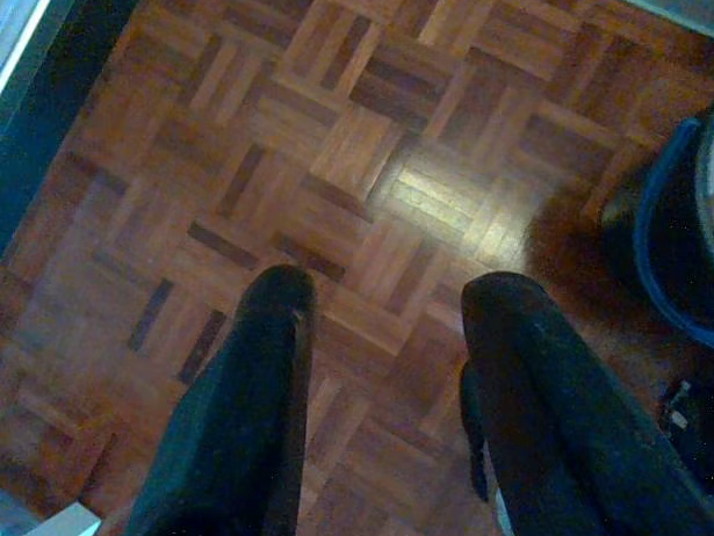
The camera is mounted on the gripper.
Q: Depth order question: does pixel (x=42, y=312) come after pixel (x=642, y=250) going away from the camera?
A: Yes
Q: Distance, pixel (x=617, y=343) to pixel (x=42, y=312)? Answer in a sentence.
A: As the crow flies, pixel (x=617, y=343) to pixel (x=42, y=312) is 85 centimetres.
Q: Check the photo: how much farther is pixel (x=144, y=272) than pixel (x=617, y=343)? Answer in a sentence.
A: Pixel (x=144, y=272) sits deeper in the scene than pixel (x=617, y=343), by 10 centimetres.
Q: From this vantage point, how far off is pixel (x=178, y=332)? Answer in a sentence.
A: From where the picture was taken, pixel (x=178, y=332) is about 70 centimetres away.
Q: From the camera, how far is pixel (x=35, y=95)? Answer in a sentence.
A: Looking through the camera, pixel (x=35, y=95) is about 67 centimetres away.
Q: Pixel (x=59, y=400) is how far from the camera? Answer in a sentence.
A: From where the picture was taken, pixel (x=59, y=400) is about 73 centimetres away.
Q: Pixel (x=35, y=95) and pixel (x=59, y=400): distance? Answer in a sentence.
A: The straight-line distance between pixel (x=35, y=95) and pixel (x=59, y=400) is 46 centimetres.
